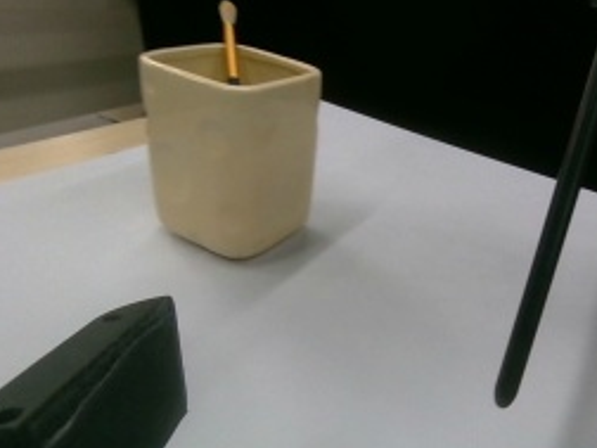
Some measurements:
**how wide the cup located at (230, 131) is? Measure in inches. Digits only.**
3.8

